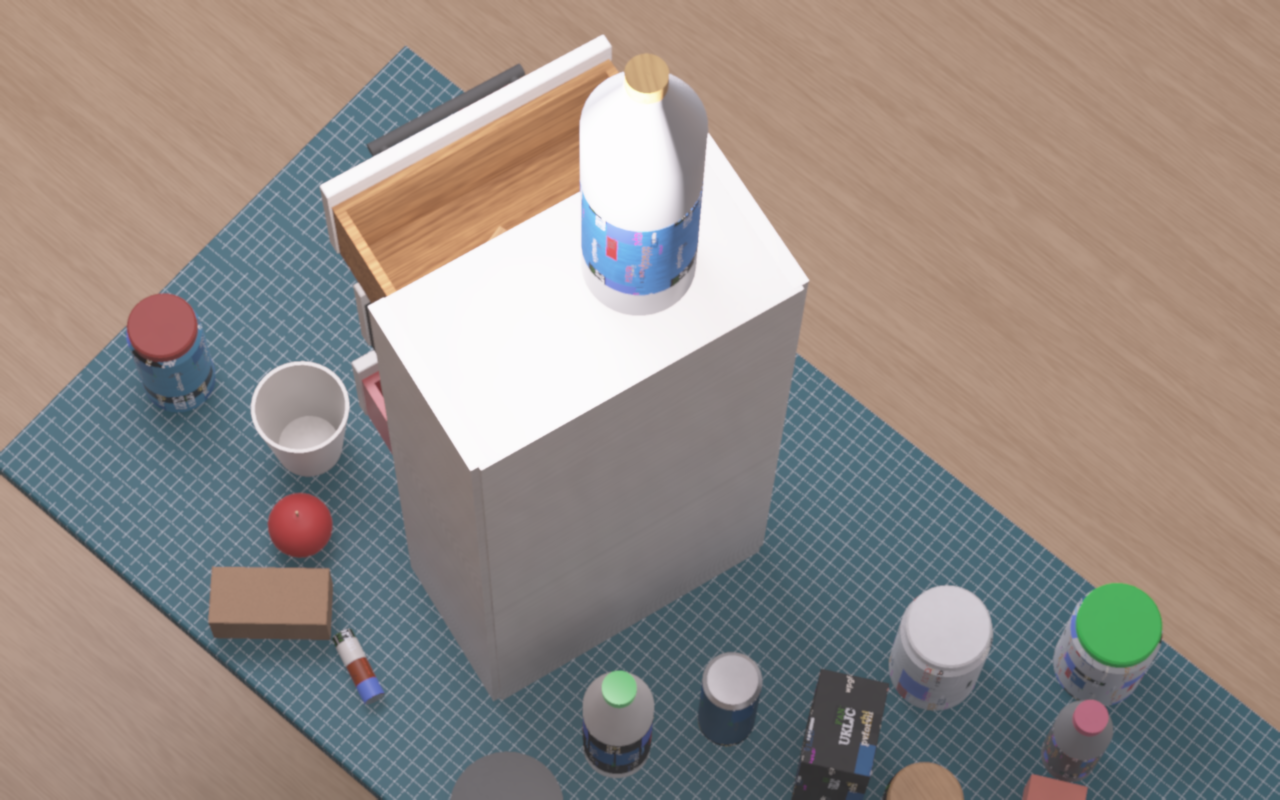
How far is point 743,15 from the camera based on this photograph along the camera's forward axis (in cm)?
385.8

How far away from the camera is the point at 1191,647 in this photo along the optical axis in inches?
140.61

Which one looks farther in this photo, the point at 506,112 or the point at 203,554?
the point at 203,554

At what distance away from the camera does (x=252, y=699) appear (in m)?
3.529

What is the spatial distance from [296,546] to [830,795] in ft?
1.793

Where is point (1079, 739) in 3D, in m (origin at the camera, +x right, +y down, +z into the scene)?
(0.390, 0.302, 2.741)

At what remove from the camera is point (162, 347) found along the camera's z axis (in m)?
2.830

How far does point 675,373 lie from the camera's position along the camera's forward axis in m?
2.332

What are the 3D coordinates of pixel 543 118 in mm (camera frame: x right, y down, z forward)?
(-76, -223, 2444)

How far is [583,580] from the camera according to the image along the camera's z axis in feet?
8.764

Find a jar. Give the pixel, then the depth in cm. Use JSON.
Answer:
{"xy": [940, 648], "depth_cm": 274.2}

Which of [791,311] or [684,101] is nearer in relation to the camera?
[684,101]

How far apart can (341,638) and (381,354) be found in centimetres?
54.6

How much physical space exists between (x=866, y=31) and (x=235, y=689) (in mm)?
1134

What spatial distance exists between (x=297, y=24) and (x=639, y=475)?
150.3 centimetres

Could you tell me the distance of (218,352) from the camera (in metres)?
2.980

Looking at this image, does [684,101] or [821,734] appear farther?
[821,734]

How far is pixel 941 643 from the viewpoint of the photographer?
2.744m
